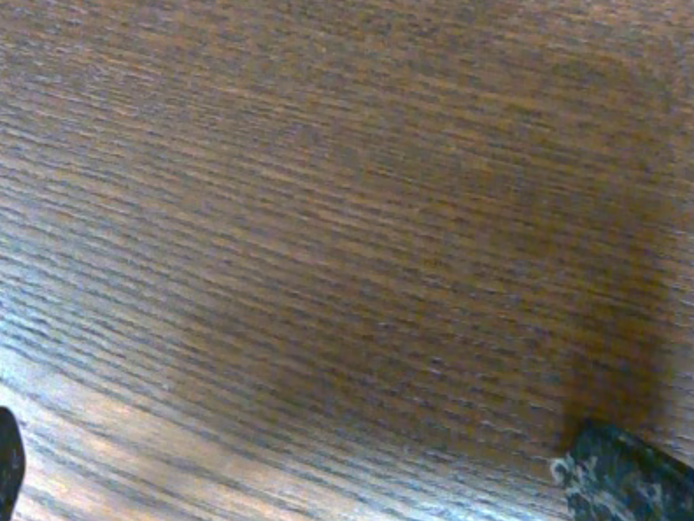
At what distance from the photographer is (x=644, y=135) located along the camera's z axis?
9.9cm

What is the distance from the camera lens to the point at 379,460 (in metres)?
0.108

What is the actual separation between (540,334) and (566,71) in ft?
0.150

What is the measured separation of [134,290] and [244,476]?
43 mm

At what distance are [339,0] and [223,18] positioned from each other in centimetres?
2.2

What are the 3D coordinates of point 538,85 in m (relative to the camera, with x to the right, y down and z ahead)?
(0.033, -0.031, 0.100)

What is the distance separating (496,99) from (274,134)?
0.133ft

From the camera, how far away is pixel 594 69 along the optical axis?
0.326ft

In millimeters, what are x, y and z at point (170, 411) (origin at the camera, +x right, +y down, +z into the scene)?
(-35, 30, 112)

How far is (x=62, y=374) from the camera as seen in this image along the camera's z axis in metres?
0.114

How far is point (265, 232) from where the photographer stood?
108 mm

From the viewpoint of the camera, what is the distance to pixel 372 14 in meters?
0.103

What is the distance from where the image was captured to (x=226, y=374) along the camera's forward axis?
0.362 feet

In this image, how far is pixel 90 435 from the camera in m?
0.114

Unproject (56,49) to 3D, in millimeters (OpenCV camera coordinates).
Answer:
(-59, -43, 110)

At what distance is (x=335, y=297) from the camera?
0.351ft

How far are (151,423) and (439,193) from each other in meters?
0.072
